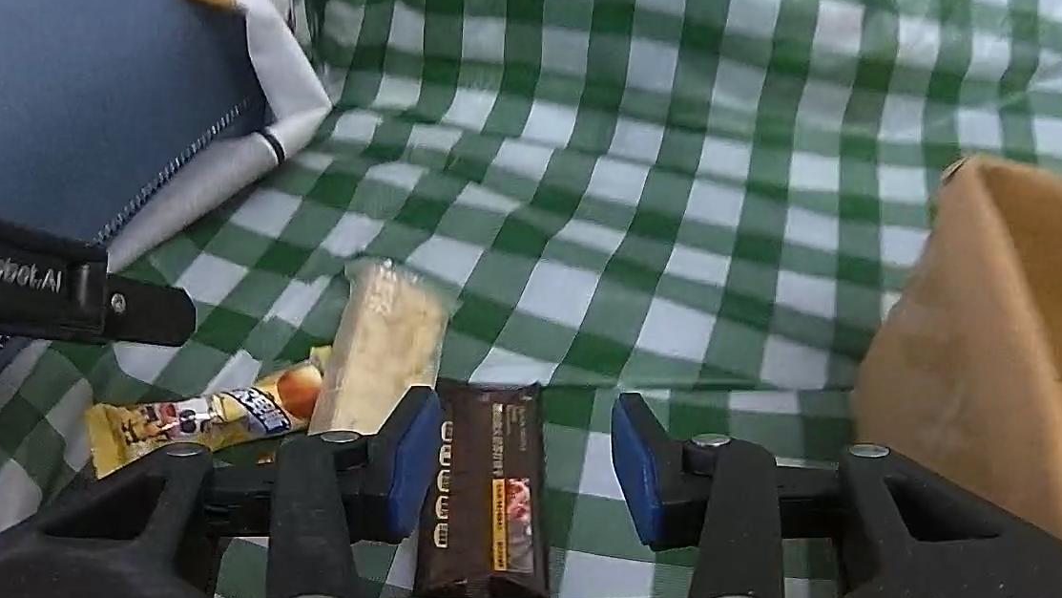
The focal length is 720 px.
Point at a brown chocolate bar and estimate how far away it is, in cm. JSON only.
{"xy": [482, 488], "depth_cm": 25.0}
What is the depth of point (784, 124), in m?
0.467
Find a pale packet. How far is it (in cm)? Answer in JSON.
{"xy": [382, 345], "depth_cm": 28.2}
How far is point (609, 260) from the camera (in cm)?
37.3
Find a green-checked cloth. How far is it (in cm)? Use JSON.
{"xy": [630, 1], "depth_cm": 45.2}
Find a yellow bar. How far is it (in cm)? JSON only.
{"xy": [200, 421], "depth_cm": 24.6}
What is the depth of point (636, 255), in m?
0.386
